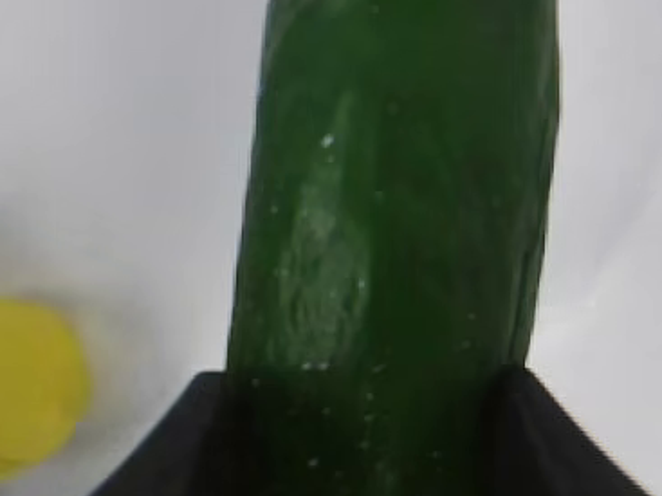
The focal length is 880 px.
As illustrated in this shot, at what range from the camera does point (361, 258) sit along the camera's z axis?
104mm

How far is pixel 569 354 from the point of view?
238 millimetres

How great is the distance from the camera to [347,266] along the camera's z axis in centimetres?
10.4

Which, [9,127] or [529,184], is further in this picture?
[9,127]

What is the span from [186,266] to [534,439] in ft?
0.562

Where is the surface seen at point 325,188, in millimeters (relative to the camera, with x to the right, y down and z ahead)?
(-1, -7, 105)

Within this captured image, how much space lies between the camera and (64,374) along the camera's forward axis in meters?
0.228

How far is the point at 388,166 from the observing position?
0.103m

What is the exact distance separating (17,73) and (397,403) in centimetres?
18.9

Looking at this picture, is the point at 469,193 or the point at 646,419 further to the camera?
the point at 646,419

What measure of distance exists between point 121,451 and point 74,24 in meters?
0.124

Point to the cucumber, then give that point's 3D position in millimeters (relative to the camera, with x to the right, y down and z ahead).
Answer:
(401, 190), at (8, -7, 104)

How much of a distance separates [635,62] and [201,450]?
17.2 cm

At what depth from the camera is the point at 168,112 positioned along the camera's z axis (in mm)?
248

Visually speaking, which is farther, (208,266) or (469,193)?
(208,266)

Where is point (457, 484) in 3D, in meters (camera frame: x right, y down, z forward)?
(0.016, 0.030, 0.112)

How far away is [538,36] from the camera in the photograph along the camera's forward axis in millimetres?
111

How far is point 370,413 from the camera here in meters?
0.107
